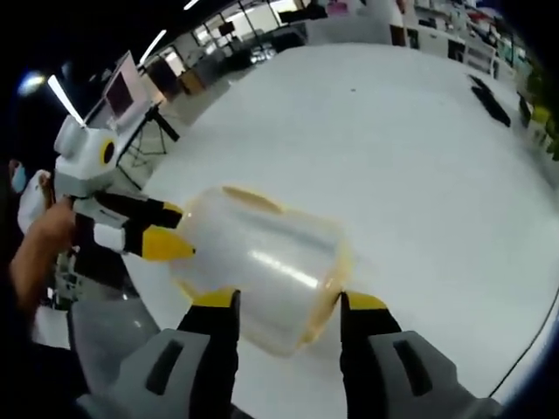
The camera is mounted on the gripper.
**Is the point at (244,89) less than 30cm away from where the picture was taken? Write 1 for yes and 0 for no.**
0

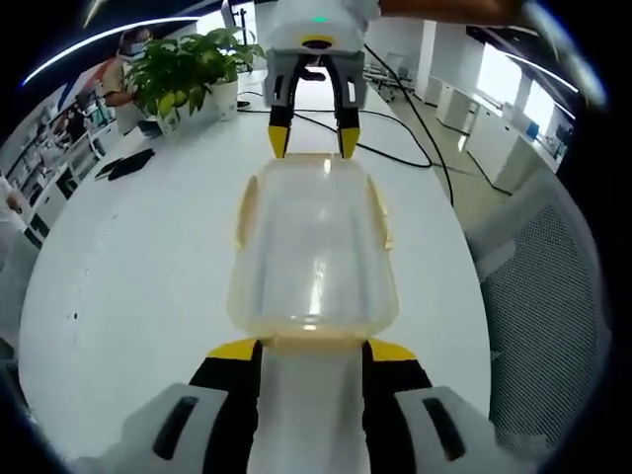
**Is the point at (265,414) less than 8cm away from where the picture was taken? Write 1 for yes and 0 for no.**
0

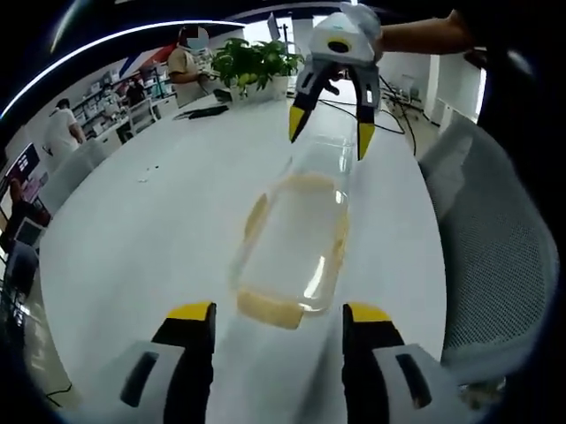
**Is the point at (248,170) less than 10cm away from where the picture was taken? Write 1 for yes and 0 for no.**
0

